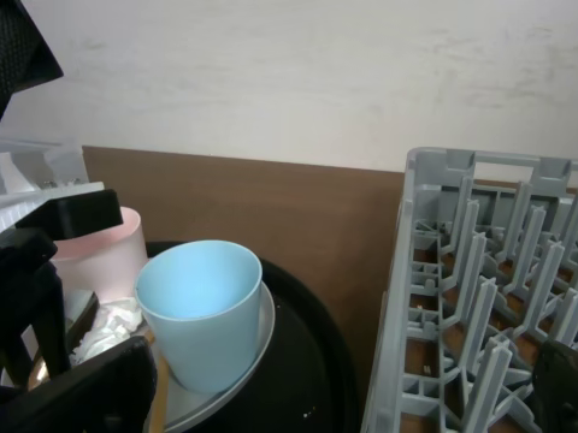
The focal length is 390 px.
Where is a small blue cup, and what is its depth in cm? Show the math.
Location: (199, 283)
Opposite edges: (191, 390), (202, 240)
Span in the image = sqrt((202 - 191)**2 + (390 - 240)**2) = 150 px
Actual span ~ 9.8 cm
Distance = focal length * actual span / span in the image = 390 * 9.8 / 150 = 25.5 cm
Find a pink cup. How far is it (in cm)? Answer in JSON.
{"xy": [99, 259], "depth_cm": 26.5}
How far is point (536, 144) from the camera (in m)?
0.57
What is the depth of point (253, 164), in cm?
64.7
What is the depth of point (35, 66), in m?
0.15
